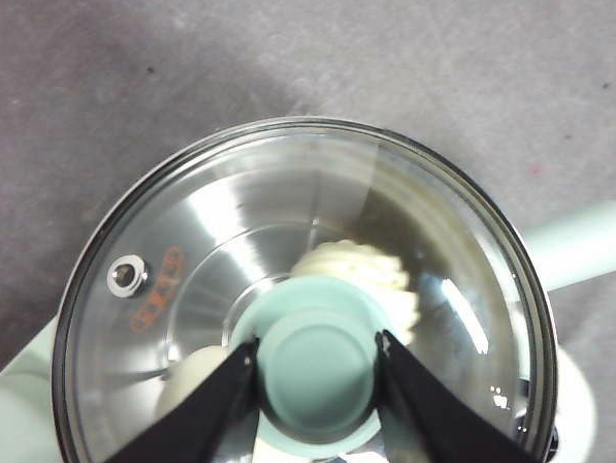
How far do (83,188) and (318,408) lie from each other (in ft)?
0.833

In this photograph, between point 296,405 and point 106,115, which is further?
point 106,115

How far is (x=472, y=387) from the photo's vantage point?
160 millimetres

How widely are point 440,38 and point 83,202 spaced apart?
0.268m

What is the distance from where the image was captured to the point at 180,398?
16.9cm

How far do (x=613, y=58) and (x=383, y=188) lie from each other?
0.291m

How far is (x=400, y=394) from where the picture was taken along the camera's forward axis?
90 mm

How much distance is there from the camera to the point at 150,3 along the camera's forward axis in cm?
32.2

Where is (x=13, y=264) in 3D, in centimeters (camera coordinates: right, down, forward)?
(-18.0, 2.0, 29.2)

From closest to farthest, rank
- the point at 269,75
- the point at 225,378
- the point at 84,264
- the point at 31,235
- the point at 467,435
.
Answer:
the point at 467,435 → the point at 225,378 → the point at 84,264 → the point at 31,235 → the point at 269,75

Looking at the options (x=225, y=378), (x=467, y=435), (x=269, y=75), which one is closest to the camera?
(x=467, y=435)

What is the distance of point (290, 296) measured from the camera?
11.6 centimetres

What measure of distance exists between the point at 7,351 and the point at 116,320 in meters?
0.177

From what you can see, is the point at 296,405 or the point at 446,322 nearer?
the point at 296,405

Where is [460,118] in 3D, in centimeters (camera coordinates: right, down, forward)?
(10.8, -8.0, 33.0)

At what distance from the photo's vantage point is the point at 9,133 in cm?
30.3

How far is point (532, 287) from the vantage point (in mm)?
154

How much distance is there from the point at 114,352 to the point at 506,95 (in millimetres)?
305

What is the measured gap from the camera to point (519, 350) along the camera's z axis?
15.5 cm

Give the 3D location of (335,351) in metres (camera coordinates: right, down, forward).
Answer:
(0.006, 0.027, 0.105)

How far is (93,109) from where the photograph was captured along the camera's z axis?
309 mm

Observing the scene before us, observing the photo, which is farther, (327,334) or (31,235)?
(31,235)

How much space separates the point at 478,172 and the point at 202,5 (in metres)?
0.222
